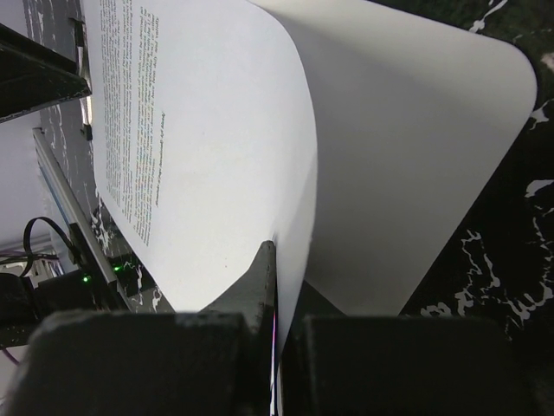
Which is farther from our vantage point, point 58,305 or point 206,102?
point 58,305

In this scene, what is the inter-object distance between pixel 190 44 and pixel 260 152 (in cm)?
6.9

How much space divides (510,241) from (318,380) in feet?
0.262

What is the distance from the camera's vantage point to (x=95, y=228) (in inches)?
16.30

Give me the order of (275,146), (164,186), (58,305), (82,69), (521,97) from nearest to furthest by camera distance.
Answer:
(521,97), (275,146), (164,186), (82,69), (58,305)

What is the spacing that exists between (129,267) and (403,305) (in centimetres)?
30.7

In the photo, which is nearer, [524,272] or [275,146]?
[524,272]

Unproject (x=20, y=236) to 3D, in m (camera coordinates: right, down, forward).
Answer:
(-0.550, 0.052, 0.708)

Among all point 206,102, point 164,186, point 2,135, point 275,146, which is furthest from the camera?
point 2,135

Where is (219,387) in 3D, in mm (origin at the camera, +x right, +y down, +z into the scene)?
(-5, 14, 28)

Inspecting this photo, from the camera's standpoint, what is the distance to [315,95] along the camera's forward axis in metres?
0.118

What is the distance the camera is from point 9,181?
2.034 ft

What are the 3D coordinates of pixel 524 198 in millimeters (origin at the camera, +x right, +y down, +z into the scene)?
(59, -3, 81)

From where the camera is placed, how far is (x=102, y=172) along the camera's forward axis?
30.5 cm

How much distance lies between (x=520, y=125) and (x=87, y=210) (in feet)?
1.491

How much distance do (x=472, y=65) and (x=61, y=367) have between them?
97mm

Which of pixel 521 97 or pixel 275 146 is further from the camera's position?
pixel 275 146

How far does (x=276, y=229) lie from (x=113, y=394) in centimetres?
12.1

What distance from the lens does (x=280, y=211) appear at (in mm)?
145

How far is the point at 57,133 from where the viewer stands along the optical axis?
44.1cm

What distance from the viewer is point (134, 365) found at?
0.093 ft

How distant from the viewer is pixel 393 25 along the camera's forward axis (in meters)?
0.094

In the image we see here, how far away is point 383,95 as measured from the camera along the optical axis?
10.0 cm
